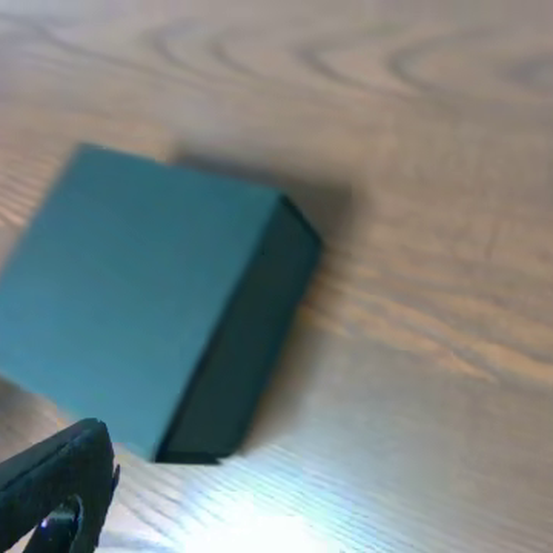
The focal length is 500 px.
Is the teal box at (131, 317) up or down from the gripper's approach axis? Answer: Down.
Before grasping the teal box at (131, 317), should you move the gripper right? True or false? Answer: False.
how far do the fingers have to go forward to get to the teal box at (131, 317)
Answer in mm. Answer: 208 millimetres.
